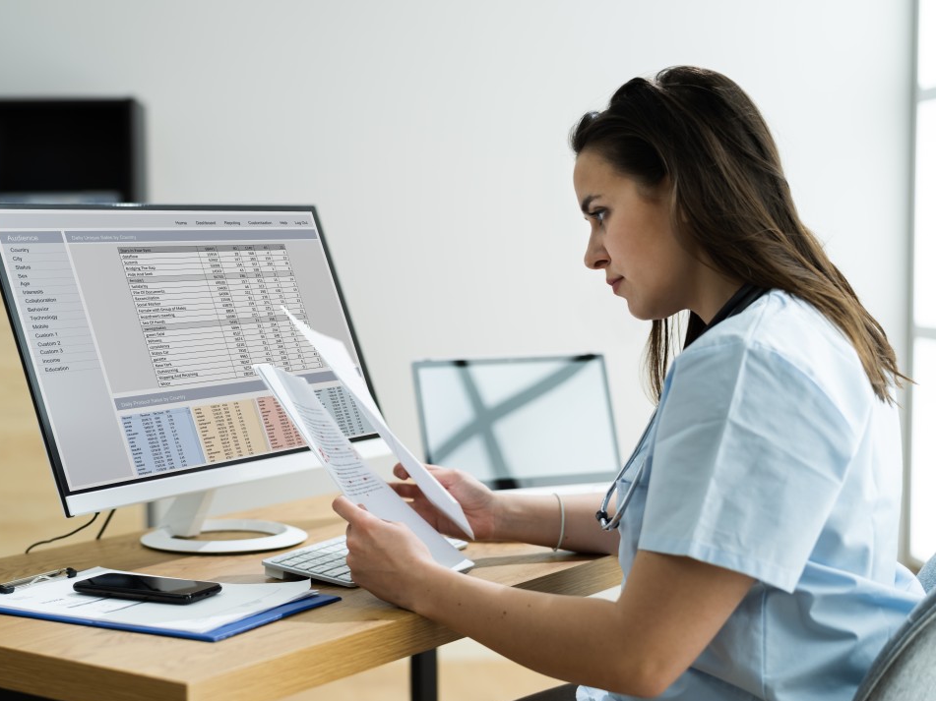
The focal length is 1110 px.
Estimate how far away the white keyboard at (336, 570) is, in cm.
128.0
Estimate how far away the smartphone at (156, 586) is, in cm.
116.6
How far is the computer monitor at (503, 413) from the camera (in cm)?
192.6
